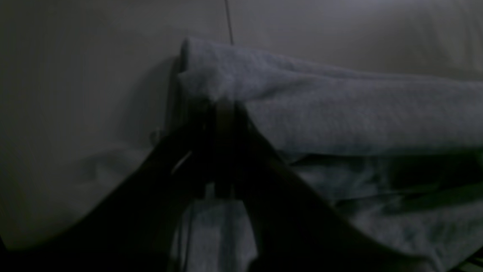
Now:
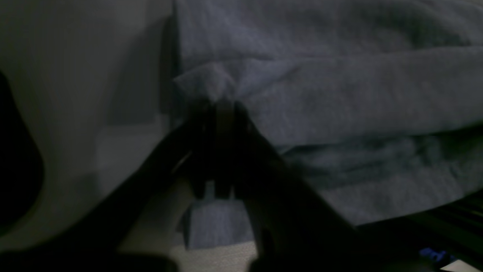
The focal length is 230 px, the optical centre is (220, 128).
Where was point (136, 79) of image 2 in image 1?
[121, 168]
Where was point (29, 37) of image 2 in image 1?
[1, 123]
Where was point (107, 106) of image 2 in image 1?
[87, 199]
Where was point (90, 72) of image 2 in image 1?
[70, 162]
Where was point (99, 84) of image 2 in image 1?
[79, 175]
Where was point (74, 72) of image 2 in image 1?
[52, 162]
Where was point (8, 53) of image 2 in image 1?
out of view
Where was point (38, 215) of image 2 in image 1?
out of view
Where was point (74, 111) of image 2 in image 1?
[49, 205]
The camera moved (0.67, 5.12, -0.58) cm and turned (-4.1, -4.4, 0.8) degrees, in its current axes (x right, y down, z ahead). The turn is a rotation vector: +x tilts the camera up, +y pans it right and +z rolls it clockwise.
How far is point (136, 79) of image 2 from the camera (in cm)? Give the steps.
Match in image 1: (121, 168)
Lens distortion: small
With the camera's turn undone = (121, 168) rotated by (4.1, 4.4, -0.8) degrees = (143, 152)
Disparity in y = 152 − 79 = 73 px
Pixels from centre = 152 − 128 = 24 px
Depth = (focal length × move down − pixels from centre × move ahead) ÷ disparity = (230 × 5.12 − 24 × (-0.58)) ÷ 73 = (1177.6 − (-13.92)) ÷ 73 = 1191.52 ÷ 73 = 16.3 cm
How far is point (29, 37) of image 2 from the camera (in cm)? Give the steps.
Match in image 1: (1, 123)
Lens distortion: small
With the camera's turn undone = (1, 123) rotated by (4.1, 4.4, -0.8) degrees = (32, 110)
Disparity in y = 110 − 37 = 73 px
Pixels from centre = 110 − 128 = -18 px
Depth = (focal length × move down − pixels from centre × move ahead) ÷ disparity = (230 × 5.12 − (-18) × (-0.58)) ÷ 73 = (1177.6 − 10.44) ÷ 73 = 1167.16 ÷ 73 = 16.0 cm
